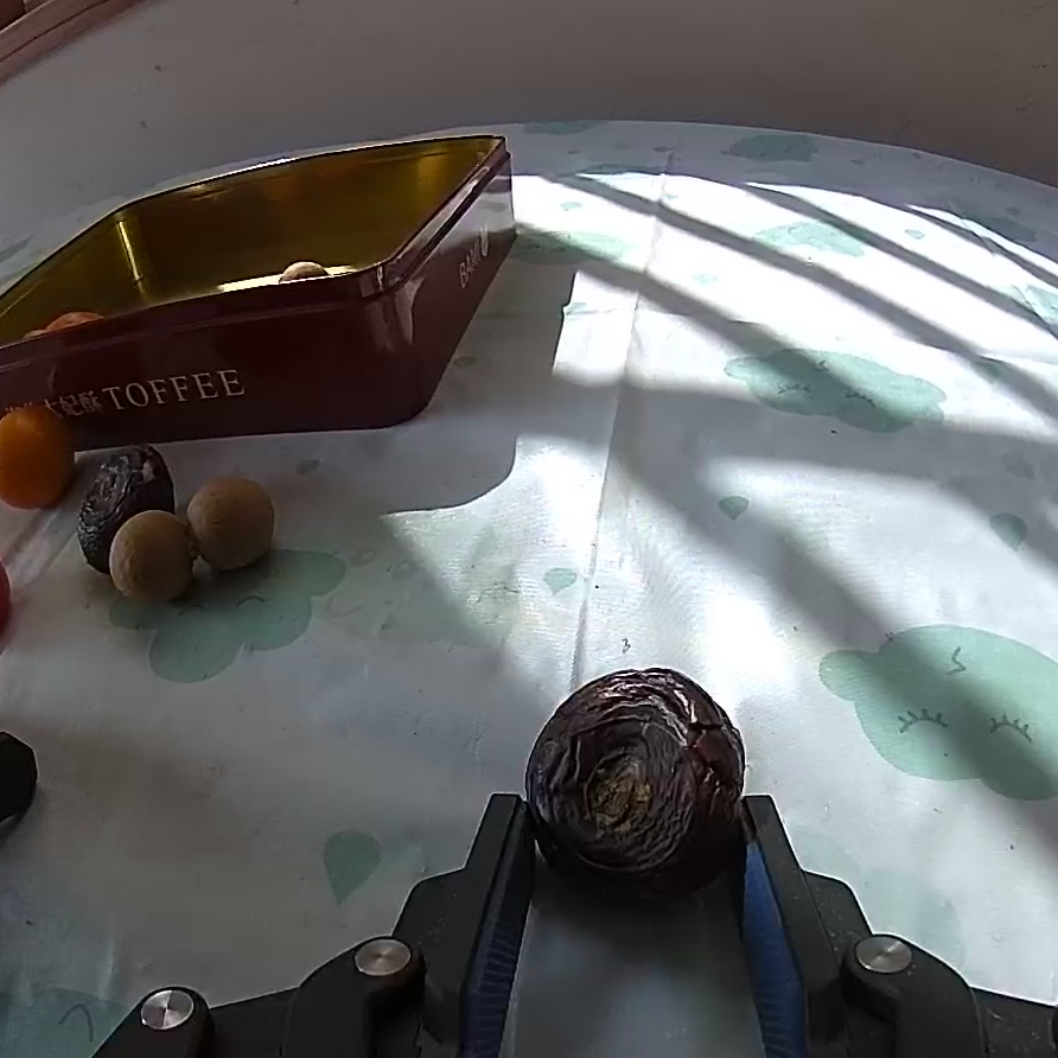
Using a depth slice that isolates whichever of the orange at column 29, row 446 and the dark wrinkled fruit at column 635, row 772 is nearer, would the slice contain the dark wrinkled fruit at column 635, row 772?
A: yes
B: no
A: yes
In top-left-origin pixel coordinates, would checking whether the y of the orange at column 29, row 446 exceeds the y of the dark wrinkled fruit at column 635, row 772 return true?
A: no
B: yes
A: no
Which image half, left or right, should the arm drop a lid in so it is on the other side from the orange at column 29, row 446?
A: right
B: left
A: right
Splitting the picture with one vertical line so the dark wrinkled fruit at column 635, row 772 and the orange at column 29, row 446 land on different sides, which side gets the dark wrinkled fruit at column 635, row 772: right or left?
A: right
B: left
A: right
